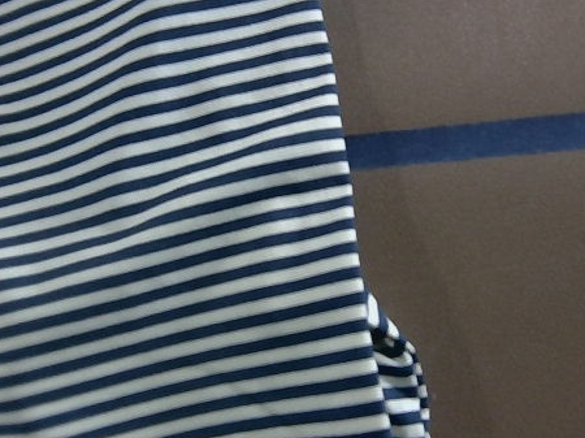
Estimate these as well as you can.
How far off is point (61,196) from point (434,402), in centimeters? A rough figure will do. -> 12 cm
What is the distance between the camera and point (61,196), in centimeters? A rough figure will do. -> 18 cm
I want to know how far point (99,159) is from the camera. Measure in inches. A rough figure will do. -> 7 in
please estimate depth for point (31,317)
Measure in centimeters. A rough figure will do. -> 17 cm
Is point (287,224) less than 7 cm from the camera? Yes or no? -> no
